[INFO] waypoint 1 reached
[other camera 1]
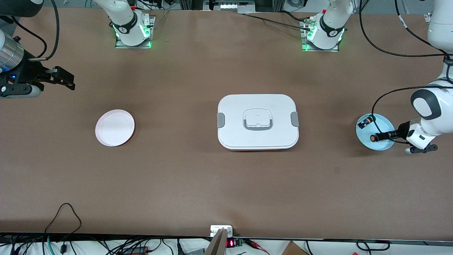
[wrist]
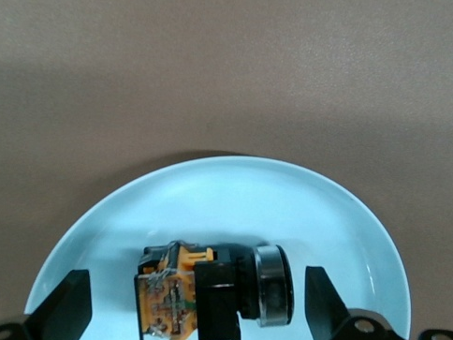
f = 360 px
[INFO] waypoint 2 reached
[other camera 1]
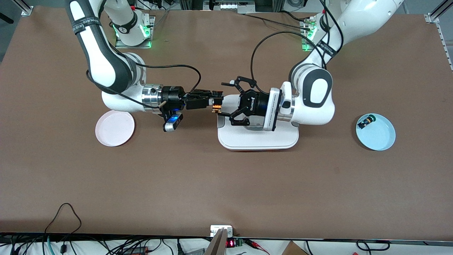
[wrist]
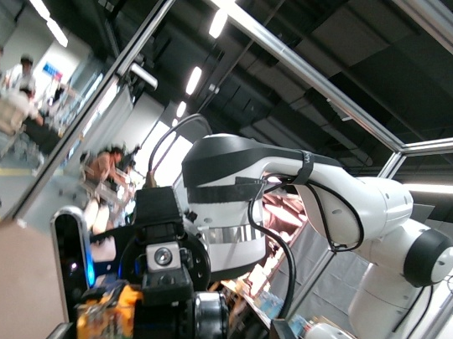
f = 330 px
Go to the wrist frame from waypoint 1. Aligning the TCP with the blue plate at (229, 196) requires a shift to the right.
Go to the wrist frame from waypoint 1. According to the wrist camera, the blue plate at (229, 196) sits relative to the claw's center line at three centimetres up.
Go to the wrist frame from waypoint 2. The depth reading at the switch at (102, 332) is fifteen centimetres.
